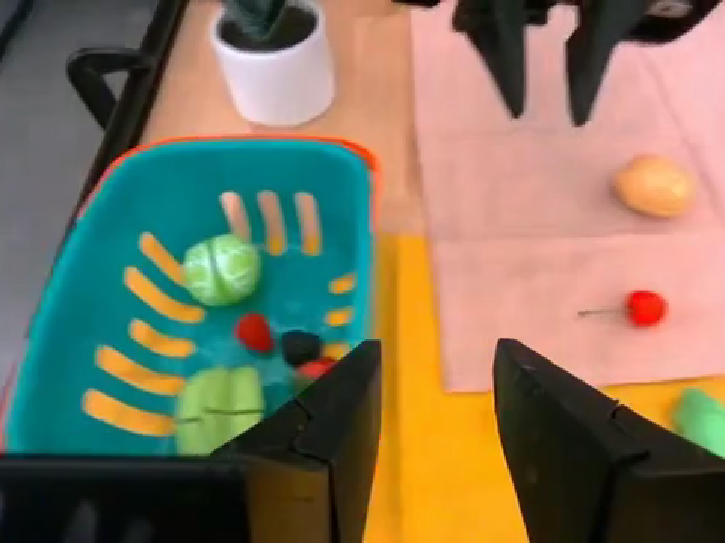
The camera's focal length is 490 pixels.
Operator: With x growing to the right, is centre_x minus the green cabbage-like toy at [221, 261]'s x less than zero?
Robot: No.
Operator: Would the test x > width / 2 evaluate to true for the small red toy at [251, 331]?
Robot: No.
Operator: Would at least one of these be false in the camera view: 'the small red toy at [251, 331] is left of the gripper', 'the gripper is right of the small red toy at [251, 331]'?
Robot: No.
